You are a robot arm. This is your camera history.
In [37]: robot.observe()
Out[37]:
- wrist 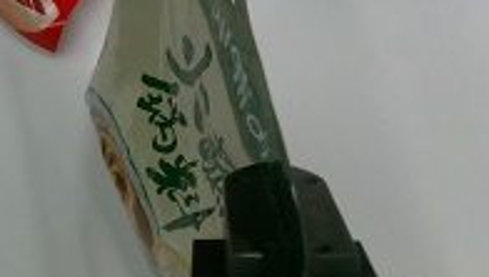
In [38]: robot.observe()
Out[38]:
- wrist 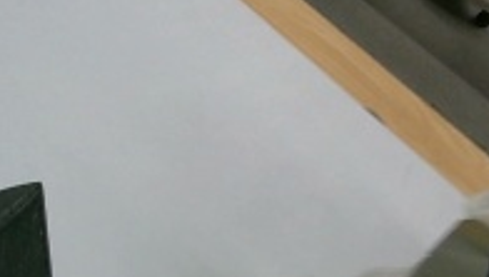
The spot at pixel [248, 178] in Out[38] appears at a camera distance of three hundred sixty-eight millimetres.
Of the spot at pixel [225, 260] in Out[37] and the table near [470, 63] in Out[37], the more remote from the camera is the table near [470, 63] in Out[37].
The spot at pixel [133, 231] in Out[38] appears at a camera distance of three hundred sixteen millimetres.
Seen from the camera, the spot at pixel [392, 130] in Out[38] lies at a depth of four hundred seventy-six millimetres.
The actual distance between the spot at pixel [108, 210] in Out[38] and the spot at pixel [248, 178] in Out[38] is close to ninety-eight millimetres.
